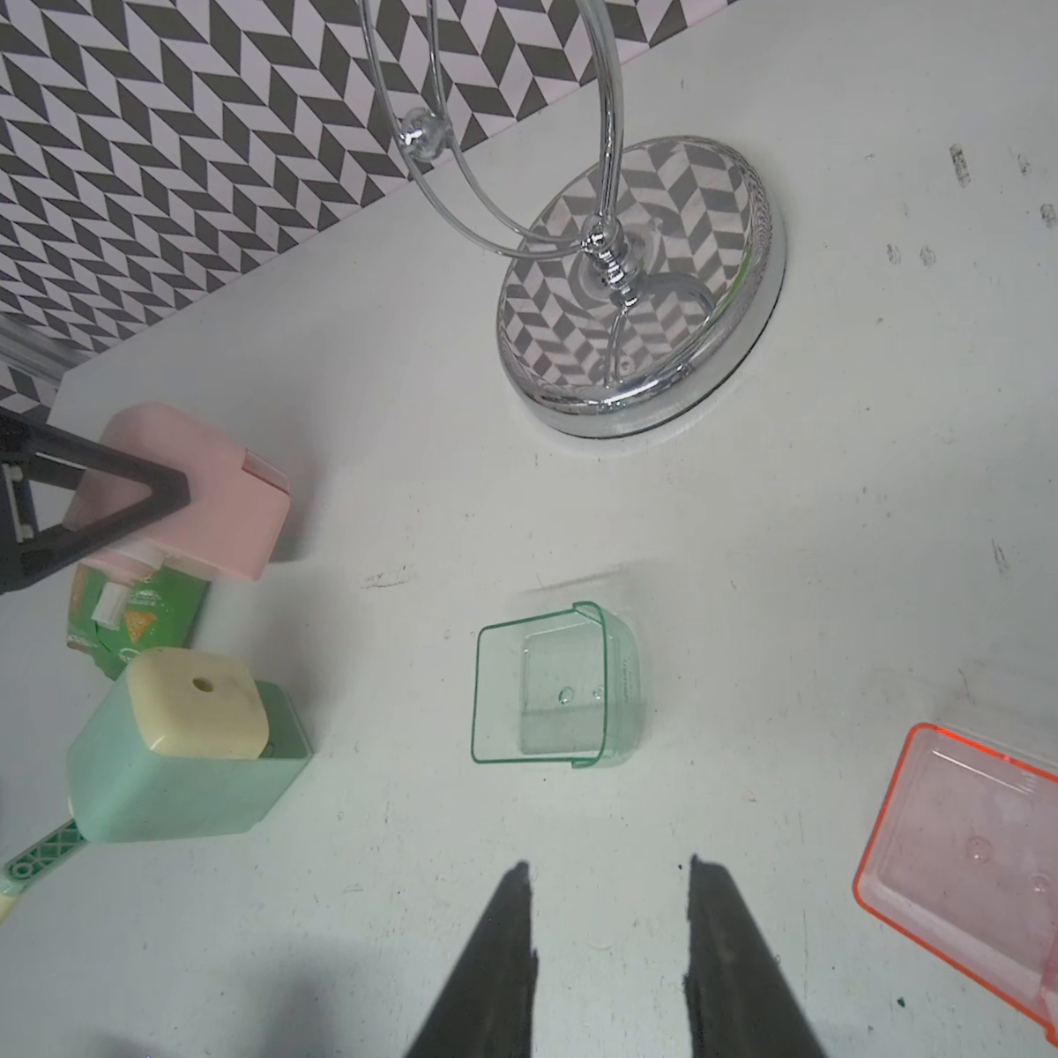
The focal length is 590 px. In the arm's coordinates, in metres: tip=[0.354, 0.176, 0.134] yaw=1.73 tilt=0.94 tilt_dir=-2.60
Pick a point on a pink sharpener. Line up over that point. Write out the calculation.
Pink sharpener: at (215, 541)
Going straight down, the gripper lands at: (751, 842)
Offset right in the picture ~ -0.253 m
Offset up in the picture ~ 0.129 m
Picture right, in the arm's axes = (cos(yaw), sin(yaw)) = (cos(1.73), sin(1.73)) = (-0.159, 0.987)
Picture up, in the arm's axes = (-sin(yaw), cos(yaw)) = (-0.987, -0.159)
Move = offset right * picture right + offset up * picture up = -0.253 * (-0.159, 0.987) + 0.129 * (-0.987, -0.159) = (-0.087, -0.270) m
New position = tip + move = (0.354, 0.176) + (-0.087, -0.270) = (0.267, -0.094) m
Length of the move = sqrt((-0.087)**2 + (-0.270)**2) = 0.284 m
Lined up already (within 0.02 m)? 0.284 >= 0.02, so no
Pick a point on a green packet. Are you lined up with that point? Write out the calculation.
Green packet: at (121, 619)
Going straight down, the gripper lands at: (751, 842)
Offset right in the picture ~ -0.341 m
Offset up in the picture ~ 0.101 m
Picture right, in the arm's axes = (cos(yaw), sin(yaw)) = (cos(1.73), sin(1.73)) = (-0.159, 0.987)
Picture up, in the arm's axes = (-sin(yaw), cos(yaw)) = (-0.987, -0.159)
Move = offset right * picture right + offset up * picture up = -0.341 * (-0.159, 0.987) + 0.101 * (-0.987, -0.159) = (-0.045, -0.353) m
New position = tip + move = (0.354, 0.176) + (-0.045, -0.353) = (0.309, -0.177) m
Length of the move = sqrt((-0.045)**2 + (-0.353)**2) = 0.356 m
Lined up (within 0.02 m)? 0.356 >= 0.02, so no
